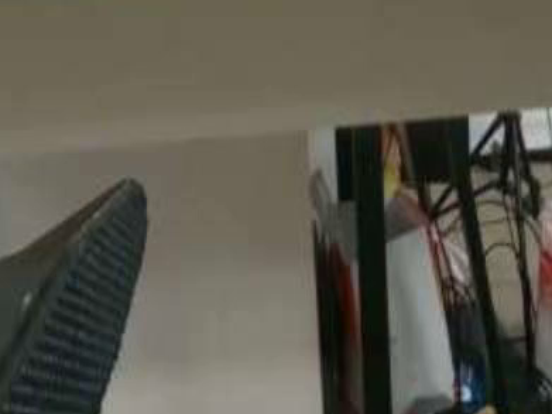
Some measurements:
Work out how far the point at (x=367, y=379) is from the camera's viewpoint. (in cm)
Approx. 103.2 centimeters.

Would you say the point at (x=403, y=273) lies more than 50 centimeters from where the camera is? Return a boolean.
True

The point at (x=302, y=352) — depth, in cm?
Approx. 89.0 centimeters.

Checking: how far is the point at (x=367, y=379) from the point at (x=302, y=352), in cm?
Approx. 18.3 centimeters.

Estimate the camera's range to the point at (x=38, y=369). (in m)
Approx. 0.091 meters.

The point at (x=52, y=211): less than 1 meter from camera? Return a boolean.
True

